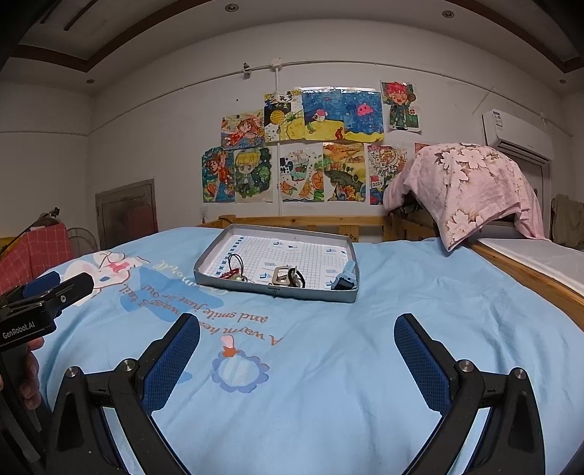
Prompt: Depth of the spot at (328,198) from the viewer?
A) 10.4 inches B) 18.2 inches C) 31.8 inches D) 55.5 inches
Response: D

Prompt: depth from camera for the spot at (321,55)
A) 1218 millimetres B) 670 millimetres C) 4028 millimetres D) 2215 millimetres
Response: A

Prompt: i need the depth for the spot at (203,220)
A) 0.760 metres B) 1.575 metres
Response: B

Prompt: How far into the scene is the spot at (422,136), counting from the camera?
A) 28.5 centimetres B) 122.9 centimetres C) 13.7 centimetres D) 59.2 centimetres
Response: B

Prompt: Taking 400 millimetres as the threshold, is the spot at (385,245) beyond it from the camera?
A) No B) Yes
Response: B

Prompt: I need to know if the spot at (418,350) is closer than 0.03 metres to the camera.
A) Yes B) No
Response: B

